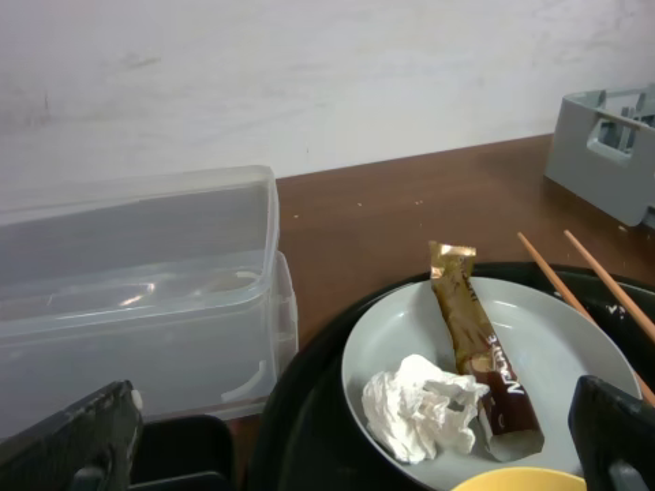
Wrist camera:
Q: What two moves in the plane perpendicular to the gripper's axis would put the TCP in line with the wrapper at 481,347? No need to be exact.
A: right by 8cm / down by 12cm
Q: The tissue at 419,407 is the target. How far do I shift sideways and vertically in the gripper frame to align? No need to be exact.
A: right by 4cm / down by 12cm
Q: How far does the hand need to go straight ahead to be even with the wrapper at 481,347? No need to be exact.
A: 17cm
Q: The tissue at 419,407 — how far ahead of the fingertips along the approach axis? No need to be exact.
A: 12cm
